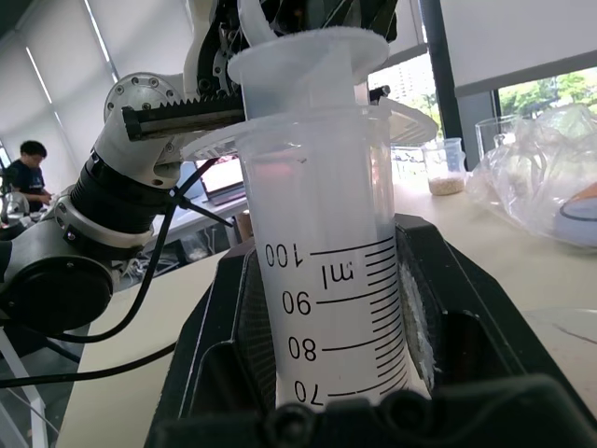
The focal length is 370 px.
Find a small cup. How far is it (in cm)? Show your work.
Location: (444, 156)
Opposite edges: (427, 170), (462, 164)
Size in pixels = √((462 − 427)² + (170 − 164)²) = 36 px
Real size ≈ 6.3 cm
Distance from the camera = focal length × real size ÷ size in pixels = 370 × 6.3 ÷ 36 = 64.8 cm
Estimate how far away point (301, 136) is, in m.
0.072
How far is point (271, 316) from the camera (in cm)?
8.0
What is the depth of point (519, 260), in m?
0.416
